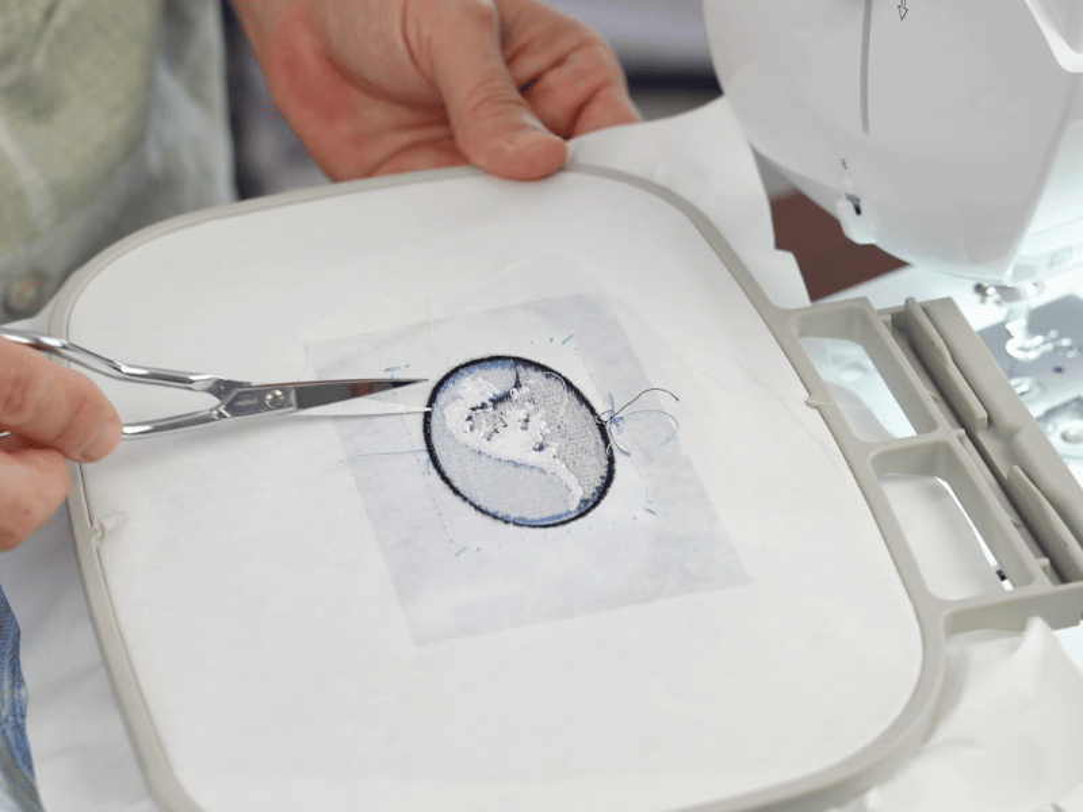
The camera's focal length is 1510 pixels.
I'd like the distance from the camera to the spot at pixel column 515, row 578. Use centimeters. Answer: ~35.4 cm
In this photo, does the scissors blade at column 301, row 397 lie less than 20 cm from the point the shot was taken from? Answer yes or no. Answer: no
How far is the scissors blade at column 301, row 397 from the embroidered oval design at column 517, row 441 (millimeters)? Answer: ~56 mm
